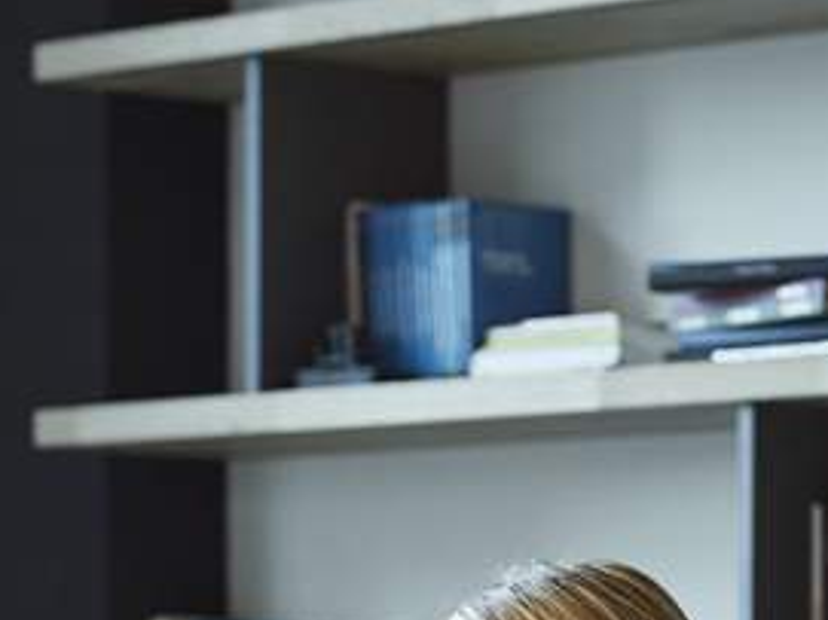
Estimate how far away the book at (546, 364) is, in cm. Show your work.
Edge pixels: (470, 365), (626, 359)
Physical size ~ 17.0 cm
Apparent size = sqrt((626 - 470)**2 + (365 - 359)**2) = 156 px
Focal length ~ 3910 px
Distance from the camera = focal length * physical size / apparent size = 3910 * 17.0 / 156 = 426.1 cm
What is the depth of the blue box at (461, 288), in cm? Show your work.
Edge pixels: (349, 283), (572, 283)
Physical size ~ 25.5 cm
Apparent size = 572 - 349 = 223 px
Distance from the camera = focal length * physical size / apparent size = 3910 * 25.5 / 223 = 447.1 cm
